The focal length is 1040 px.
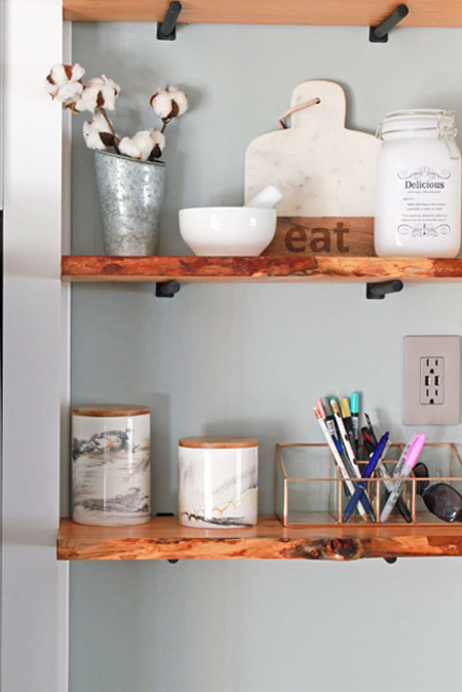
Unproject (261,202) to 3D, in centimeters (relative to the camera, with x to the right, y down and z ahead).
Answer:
(4, -20, 149)

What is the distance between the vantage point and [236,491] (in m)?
1.47

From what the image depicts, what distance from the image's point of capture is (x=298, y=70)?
5.27ft

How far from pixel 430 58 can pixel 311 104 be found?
8.0 inches

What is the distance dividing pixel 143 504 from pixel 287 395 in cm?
29

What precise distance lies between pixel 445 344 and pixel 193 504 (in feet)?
1.54

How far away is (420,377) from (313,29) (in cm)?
56

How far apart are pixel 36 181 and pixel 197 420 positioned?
434mm

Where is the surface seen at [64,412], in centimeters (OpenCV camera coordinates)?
(-25, 10, 156)

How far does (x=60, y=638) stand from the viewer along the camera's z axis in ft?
5.07

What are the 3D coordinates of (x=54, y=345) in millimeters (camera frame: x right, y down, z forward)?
(-257, -1, 1509)

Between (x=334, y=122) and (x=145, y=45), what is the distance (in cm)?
31

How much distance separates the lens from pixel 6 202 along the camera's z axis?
1.49 meters

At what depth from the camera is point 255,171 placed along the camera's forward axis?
1.59 metres

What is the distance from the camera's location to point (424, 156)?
147 cm

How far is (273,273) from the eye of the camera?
1400 millimetres

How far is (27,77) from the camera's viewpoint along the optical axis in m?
1.49

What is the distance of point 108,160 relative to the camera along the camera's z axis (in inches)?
57.7
